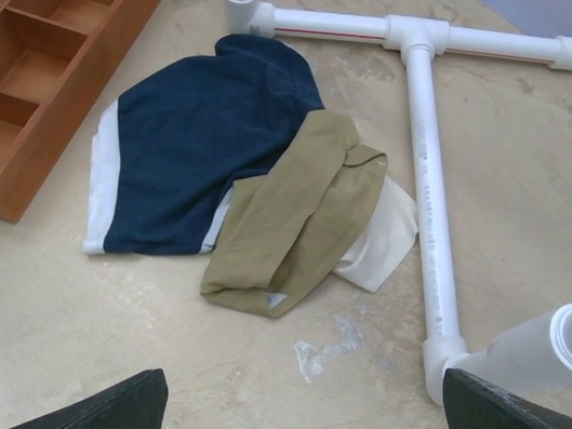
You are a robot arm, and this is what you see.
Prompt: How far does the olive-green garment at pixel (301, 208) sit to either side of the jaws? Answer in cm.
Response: 0.3 centimeters to the left.

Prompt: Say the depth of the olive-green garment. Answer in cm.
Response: 38.2 centimeters.

